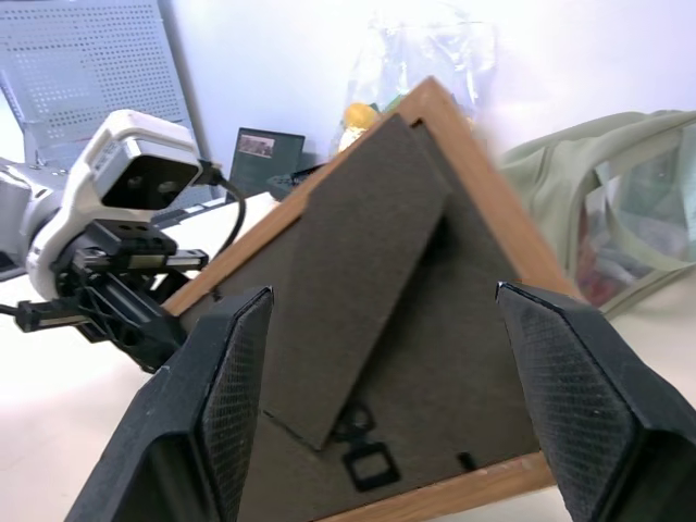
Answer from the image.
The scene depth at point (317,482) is 7.0 inches.
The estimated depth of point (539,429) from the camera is 3.3 inches.
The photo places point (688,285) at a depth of 15.4 inches.
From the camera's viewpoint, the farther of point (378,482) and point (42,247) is point (42,247).
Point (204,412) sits 2.4 inches from the camera.
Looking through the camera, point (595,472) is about 2.5 inches away.
